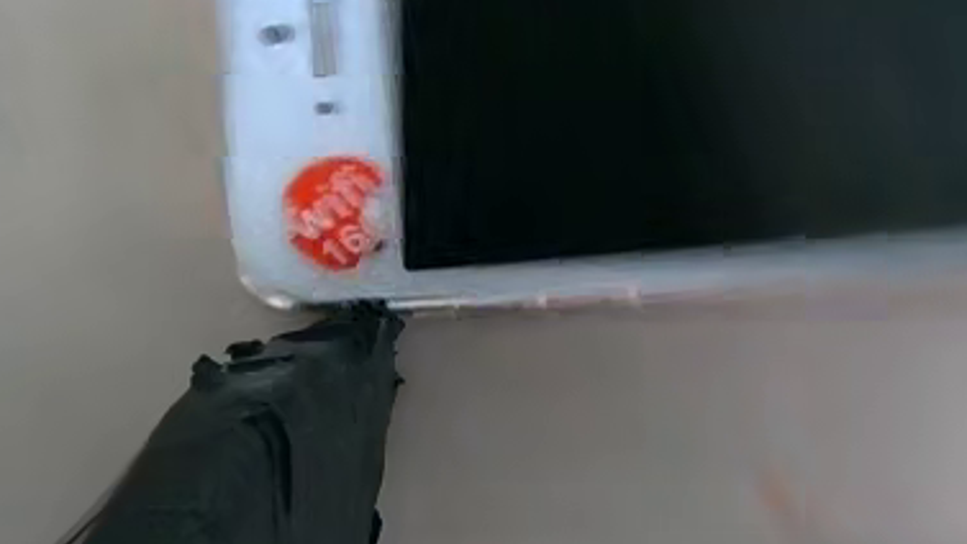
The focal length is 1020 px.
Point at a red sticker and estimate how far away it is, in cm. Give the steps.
Position in the image: (329, 201)
Edge pixels: (323, 268), (337, 156)
Span in the image = √((337 - 323)² + (268 - 156)²) = 113 px
Physical span ≈ 1.1 cm
Distance = focal length × physical span / span in the image = 1020 × 1.1 / 113 = 9.9 cm
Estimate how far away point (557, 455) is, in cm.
9.9
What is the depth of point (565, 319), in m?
0.10
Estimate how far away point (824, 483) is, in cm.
10.2
